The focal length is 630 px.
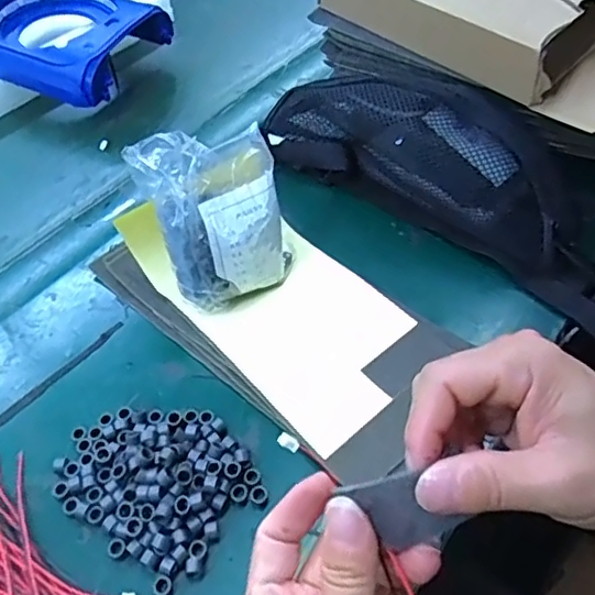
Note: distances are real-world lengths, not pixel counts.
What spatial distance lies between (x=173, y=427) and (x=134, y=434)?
0.082 feet

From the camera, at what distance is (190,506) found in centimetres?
38.0

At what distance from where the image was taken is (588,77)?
0.482 metres

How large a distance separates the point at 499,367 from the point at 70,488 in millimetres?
275

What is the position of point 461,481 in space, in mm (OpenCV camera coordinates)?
(62, 69, 257)

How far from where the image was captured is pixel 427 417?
0.268 m

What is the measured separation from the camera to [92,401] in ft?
1.449

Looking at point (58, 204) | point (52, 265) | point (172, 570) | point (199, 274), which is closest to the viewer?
point (172, 570)

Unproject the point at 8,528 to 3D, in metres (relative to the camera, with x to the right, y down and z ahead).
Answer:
(-0.172, 0.134, 0.387)

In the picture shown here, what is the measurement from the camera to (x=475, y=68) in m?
0.483

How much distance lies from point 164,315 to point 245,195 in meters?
0.117

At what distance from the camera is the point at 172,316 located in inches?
19.00

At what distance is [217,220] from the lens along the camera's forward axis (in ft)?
1.409

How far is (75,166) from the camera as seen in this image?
0.623m

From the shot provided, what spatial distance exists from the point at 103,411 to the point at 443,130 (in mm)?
325

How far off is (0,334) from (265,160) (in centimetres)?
24.6

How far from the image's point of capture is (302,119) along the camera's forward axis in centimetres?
55.2

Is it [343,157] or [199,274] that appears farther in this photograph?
[343,157]

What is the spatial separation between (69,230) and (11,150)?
0.168 m

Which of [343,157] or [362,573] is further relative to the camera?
[343,157]

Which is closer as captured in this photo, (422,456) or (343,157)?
(422,456)

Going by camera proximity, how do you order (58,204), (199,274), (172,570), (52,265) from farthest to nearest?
(58,204)
(52,265)
(199,274)
(172,570)

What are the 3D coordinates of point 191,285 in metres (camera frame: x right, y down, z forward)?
(-0.078, -0.011, 0.461)
